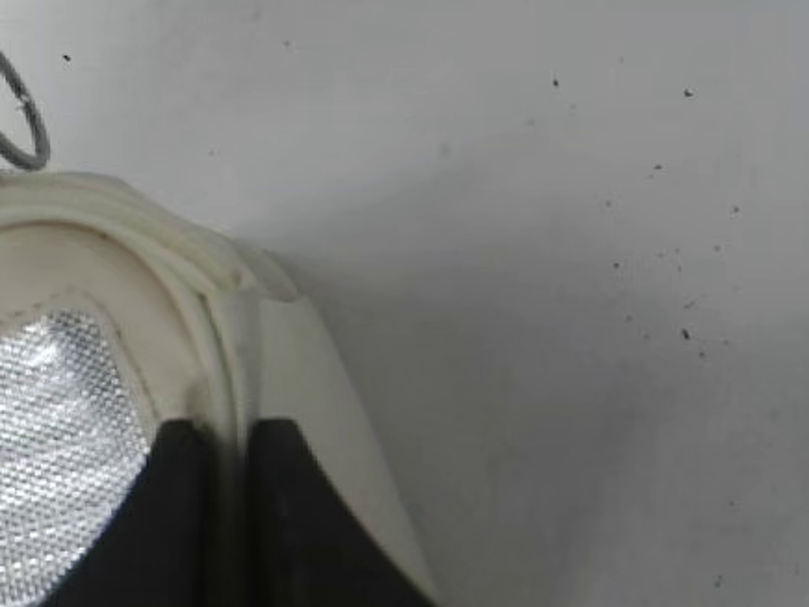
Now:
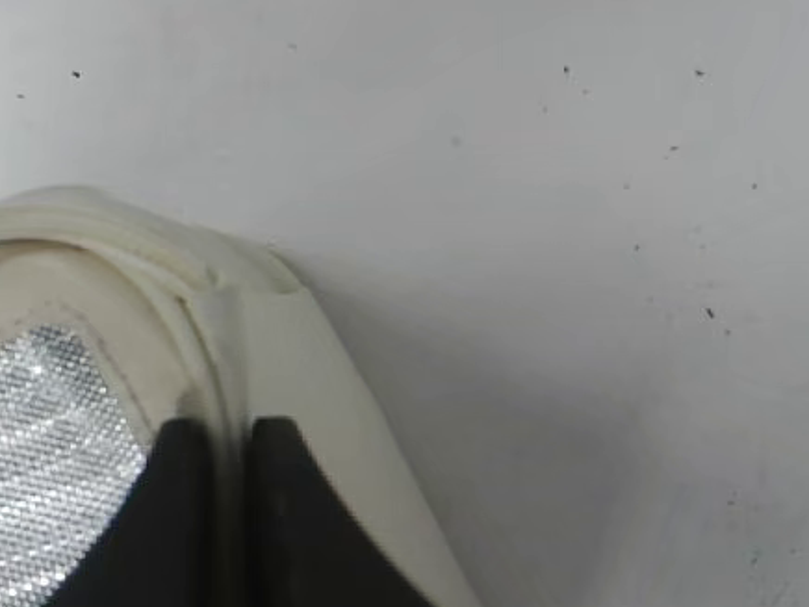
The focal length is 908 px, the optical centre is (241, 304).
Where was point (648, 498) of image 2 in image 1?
[615, 516]
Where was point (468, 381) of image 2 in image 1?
[442, 390]
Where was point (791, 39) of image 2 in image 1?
[781, 67]
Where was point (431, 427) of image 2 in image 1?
[403, 434]
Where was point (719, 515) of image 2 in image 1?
[684, 537]
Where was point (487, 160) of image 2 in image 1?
[473, 170]
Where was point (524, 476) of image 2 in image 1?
[493, 488]
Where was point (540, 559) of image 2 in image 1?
[505, 572]
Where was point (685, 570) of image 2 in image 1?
[648, 591]
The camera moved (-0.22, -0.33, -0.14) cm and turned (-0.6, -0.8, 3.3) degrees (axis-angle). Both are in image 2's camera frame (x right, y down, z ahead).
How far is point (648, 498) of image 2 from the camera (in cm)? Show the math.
Same point in image 1: (615, 516)
Lens distortion: small
Without the rotation = (615, 516) rotated by (0.6, 0.8, -3.3) degrees = (640, 485)
Disparity in y = 485 - 498 = -13 px
Pixels from centre = 485 - 304 = 181 px
Depth = (focal length · move down - pixels from centre · move ahead) / disparity = (908 · (-0.33) - 181 · (-0.14)) / (-13) = (-299.64 - (-25.34)) / (-13) = -274.3 / (-13) = 21.1 cm
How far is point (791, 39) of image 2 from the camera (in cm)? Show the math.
Same point in image 1: (781, 67)
Lens distortion: small
Without the rotation = (781, 67) rotated by (0.6, 0.8, -3.3) degrees = (785, 23)
Disparity in y = 23 - 39 = -16 px
Pixels from centre = 23 - 304 = -281 px
Depth = (focal length · move down - pixels from centre · move ahead) / disparity = (908 · (-0.33) - (-281) · (-0.14)) / (-16) = (-299.64 - 39.34) / (-16) = -338.98 / (-16) = 21.2 cm
